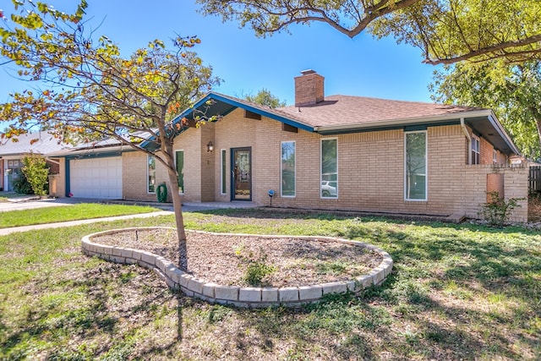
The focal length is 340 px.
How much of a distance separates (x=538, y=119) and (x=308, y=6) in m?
15.5

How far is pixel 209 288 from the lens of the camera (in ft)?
11.8

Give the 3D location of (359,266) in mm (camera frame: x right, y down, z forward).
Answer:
(1114, 1077, 4270)

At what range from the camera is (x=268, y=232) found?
22.5ft

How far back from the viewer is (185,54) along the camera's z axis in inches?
201

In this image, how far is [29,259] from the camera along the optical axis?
17.5 ft

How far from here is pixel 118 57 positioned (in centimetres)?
489

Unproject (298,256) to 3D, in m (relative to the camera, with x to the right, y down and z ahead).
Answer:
(0.40, 1.07, 4.83)

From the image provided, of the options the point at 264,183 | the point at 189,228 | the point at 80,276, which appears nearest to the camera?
the point at 80,276

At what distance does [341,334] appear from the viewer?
9.33 ft

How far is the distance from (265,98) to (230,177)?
2277cm

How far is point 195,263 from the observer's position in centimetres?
454

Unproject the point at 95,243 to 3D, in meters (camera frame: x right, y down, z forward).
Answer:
(-2.94, 1.06, 5.72)

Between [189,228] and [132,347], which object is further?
[189,228]

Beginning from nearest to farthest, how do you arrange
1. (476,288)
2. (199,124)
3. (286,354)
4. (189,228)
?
(286,354) → (476,288) → (199,124) → (189,228)

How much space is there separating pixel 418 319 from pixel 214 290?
77.9 inches

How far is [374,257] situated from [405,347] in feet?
7.05

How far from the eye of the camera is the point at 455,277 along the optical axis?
4.15 m

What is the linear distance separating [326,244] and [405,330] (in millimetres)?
2728

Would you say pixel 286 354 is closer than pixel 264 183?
Yes

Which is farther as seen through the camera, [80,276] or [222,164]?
[222,164]

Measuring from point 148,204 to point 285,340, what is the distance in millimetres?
12315

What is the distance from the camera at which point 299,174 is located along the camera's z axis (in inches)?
445
